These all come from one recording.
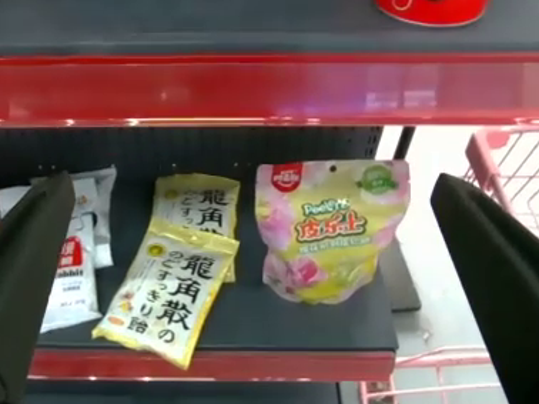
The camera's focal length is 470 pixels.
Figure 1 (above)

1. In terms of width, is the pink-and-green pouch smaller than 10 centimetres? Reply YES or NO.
NO
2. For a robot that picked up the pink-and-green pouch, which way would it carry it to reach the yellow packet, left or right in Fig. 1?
left
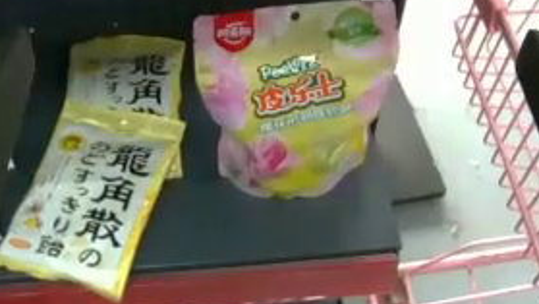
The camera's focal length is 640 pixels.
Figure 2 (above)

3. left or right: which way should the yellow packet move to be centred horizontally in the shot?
right
